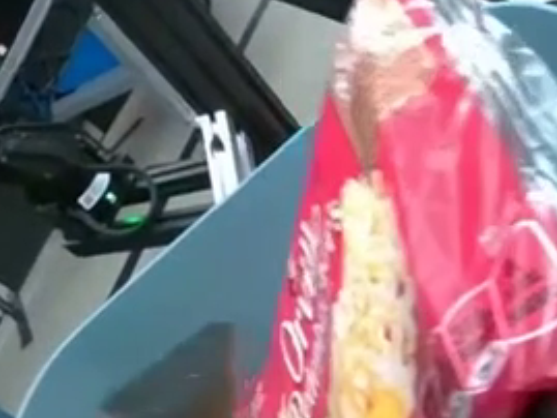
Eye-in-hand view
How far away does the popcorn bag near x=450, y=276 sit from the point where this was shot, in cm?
8.7
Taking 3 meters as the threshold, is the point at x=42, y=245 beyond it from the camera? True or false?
false
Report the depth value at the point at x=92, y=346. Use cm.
29.6
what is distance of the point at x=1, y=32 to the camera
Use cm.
206.8
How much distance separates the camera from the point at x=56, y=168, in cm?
52.7
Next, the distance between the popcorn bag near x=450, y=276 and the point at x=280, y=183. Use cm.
21.0
